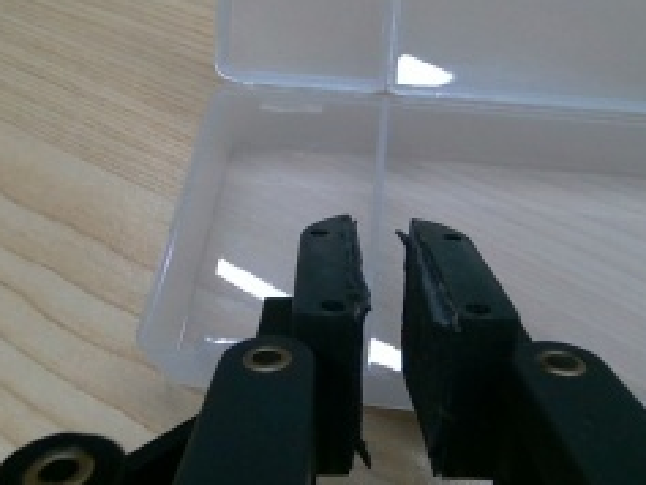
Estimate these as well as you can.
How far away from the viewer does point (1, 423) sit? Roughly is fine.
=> Around 5 inches.
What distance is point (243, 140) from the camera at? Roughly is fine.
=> 6 inches.
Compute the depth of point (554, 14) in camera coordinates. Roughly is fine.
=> The camera is 6 inches from point (554, 14).
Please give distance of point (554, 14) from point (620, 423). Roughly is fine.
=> They're about 4 inches apart.
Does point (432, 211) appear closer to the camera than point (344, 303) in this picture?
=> No
